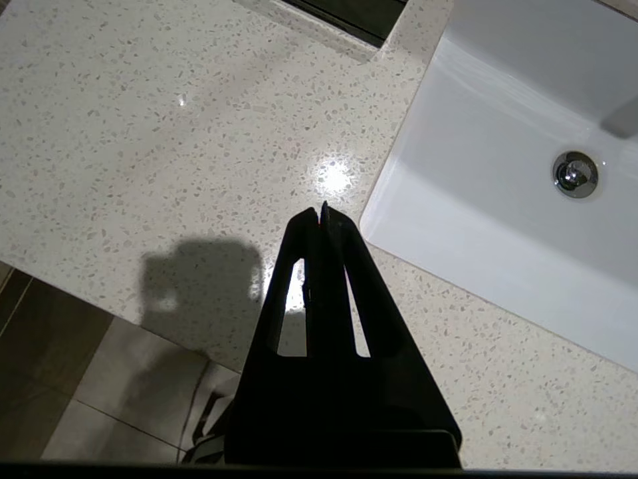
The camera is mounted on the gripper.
Camera distance of the spot at pixel (201, 37)? -> Around 33.7 centimeters.
How far does the camera sit from the spot at pixel (57, 257)? -> Around 30.1 centimeters.
How far from the camera would you say the counter @ (124, 132) is? -> Around 31.8 centimeters.
Give the depth of the spot at pixel (25, 171) relative to the camera. -> Around 30.3 centimeters.
